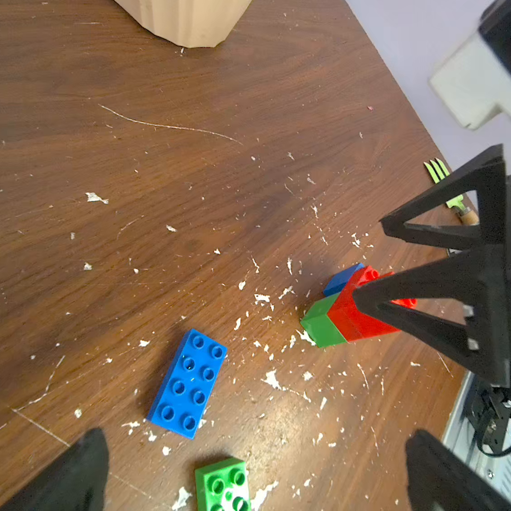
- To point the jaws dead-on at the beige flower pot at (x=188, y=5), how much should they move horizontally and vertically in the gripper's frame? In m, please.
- 0.062 m to the left; 0.158 m up
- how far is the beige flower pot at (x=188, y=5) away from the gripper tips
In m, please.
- approx. 0.340 m
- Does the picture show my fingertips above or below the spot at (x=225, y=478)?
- above
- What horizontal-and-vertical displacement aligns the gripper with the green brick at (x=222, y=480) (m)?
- 0.021 m to the left; 0.125 m down
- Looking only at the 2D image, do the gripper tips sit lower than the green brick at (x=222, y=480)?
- no
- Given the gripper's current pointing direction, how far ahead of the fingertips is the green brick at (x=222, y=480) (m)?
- approx. 0.055 m
